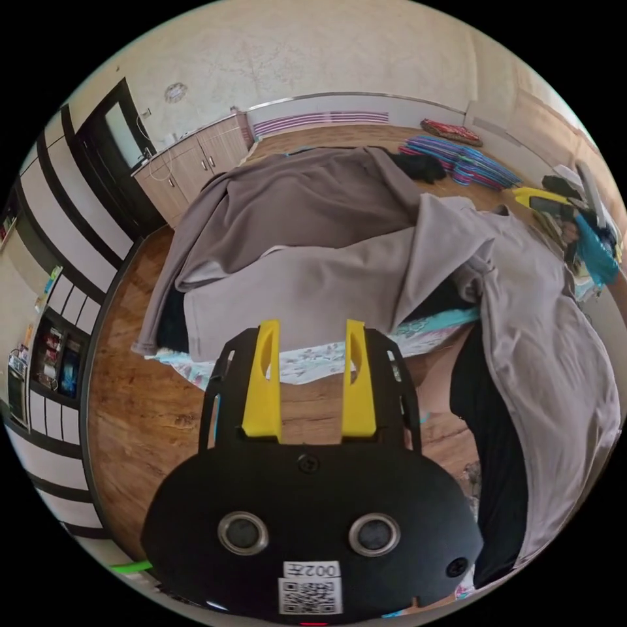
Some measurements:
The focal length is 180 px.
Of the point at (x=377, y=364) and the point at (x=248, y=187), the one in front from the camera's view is the point at (x=377, y=364).
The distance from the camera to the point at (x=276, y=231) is 26.7 cm.
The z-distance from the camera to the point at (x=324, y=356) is 31.1 cm.
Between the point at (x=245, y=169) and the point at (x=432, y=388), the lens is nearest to the point at (x=432, y=388).
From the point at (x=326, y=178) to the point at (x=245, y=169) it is 27.5 cm.
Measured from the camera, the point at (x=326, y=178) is 36.6 cm away.
